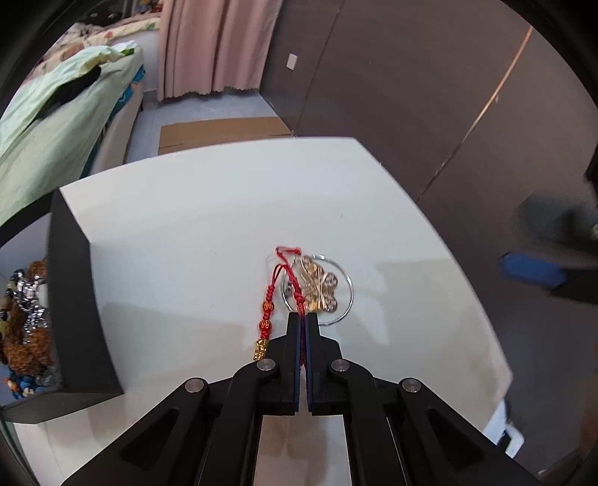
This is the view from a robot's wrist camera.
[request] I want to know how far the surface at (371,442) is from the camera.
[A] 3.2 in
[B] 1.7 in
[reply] B
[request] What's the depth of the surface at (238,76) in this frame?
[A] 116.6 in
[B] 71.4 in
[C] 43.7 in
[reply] C
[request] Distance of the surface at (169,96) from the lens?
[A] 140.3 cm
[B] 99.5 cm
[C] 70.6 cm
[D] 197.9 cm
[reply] B
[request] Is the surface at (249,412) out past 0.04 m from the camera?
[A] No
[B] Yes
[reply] B
